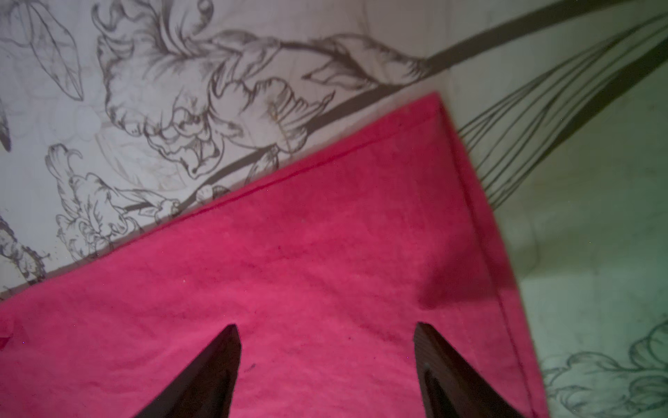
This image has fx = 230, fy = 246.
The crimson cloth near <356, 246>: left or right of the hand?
To line up with the crimson cloth near <356, 246>, the gripper must shift right.
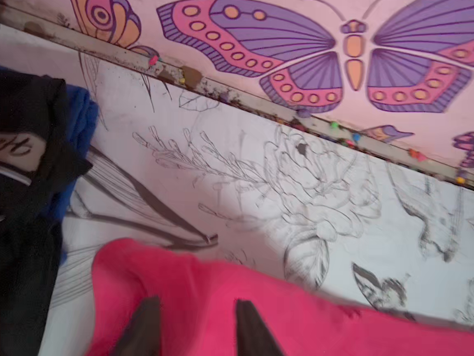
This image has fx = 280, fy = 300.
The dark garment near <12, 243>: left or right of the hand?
To line up with the dark garment near <12, 243>, the gripper must shift left.
